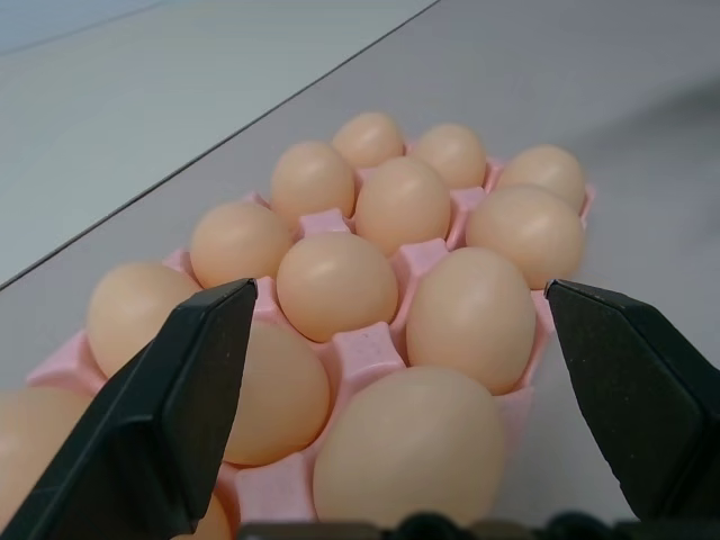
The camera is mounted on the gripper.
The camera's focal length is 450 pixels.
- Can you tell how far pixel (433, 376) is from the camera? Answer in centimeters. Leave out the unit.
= 10.7
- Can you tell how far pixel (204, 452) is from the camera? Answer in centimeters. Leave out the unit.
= 7.0
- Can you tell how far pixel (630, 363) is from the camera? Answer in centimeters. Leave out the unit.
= 7.3
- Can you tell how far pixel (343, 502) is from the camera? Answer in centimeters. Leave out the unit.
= 9.6
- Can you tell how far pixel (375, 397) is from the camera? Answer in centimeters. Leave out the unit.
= 10.5
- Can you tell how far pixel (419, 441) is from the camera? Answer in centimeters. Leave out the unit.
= 9.6
